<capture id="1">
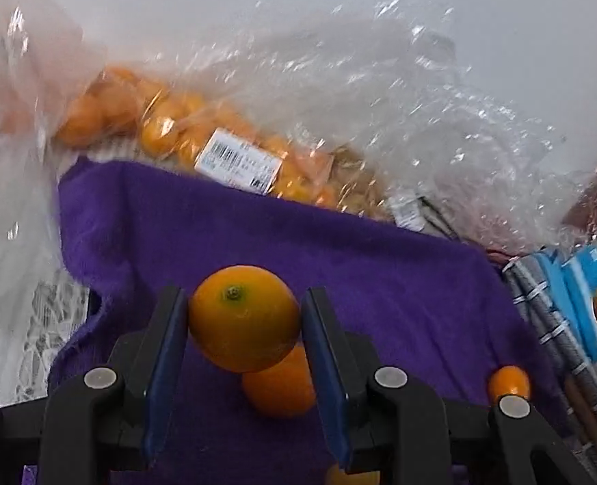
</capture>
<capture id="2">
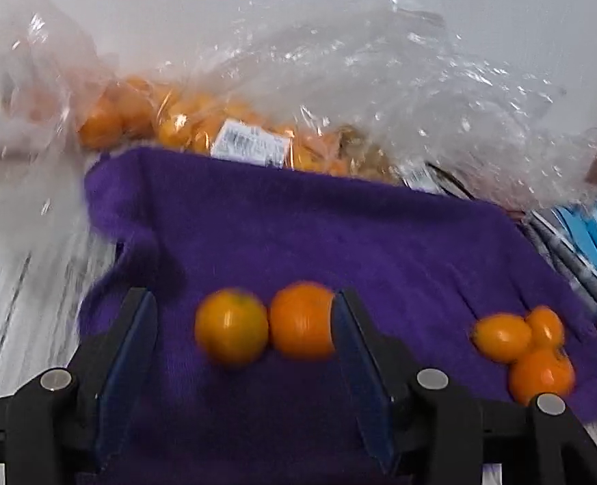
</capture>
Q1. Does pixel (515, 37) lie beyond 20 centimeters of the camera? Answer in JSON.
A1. {"result": true}

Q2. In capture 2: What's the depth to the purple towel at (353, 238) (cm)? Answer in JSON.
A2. {"result_cm": 31.5}

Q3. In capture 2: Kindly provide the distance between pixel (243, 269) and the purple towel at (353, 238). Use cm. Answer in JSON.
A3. {"result_cm": 10.2}

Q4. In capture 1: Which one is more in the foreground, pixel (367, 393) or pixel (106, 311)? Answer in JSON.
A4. {"result": "pixel (367, 393)"}

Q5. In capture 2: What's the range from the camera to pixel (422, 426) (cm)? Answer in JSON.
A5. {"result_cm": 7.6}

